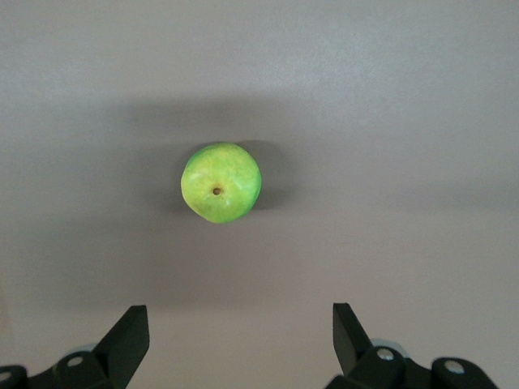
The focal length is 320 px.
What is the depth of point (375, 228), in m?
0.379
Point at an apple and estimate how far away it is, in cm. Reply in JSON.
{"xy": [220, 181], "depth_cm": 30.1}
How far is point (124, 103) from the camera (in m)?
0.345
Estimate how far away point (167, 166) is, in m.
0.365
